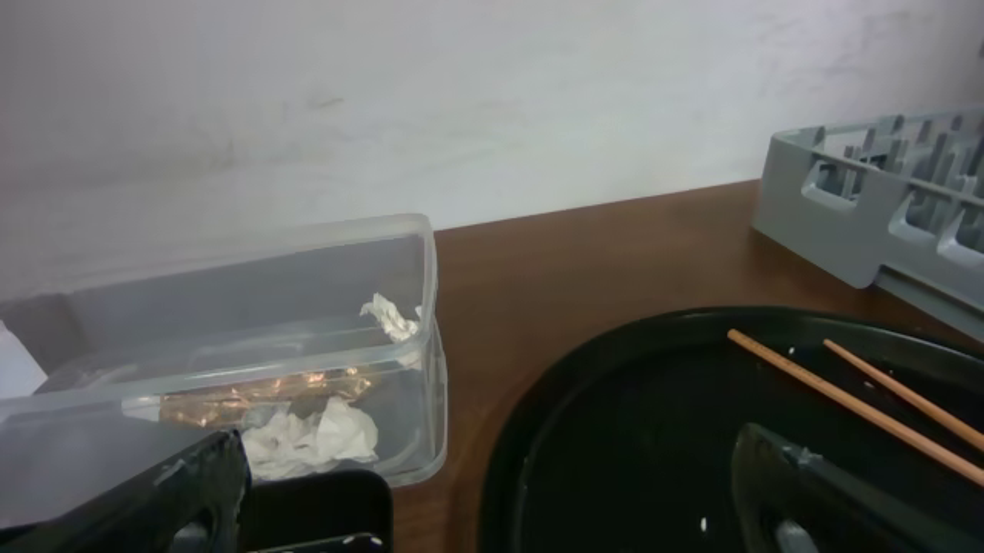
<question>Is the gripper to the left of the gold-brown foil wrapper in the image?
A) Yes B) No</question>
<answer>B)</answer>
<question>What tool-frame translation puts the tip on the round black tray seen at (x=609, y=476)?
A) right 69 mm, up 160 mm, forward 139 mm B) left 69 mm, up 160 mm, forward 139 mm C) right 69 mm, down 160 mm, forward 139 mm D) left 69 mm, down 160 mm, forward 139 mm</question>
<answer>C)</answer>
<question>What's the approach distance from the fingertips to the gold-brown foil wrapper?
A) 309 mm B) 189 mm</question>
<answer>B)</answer>
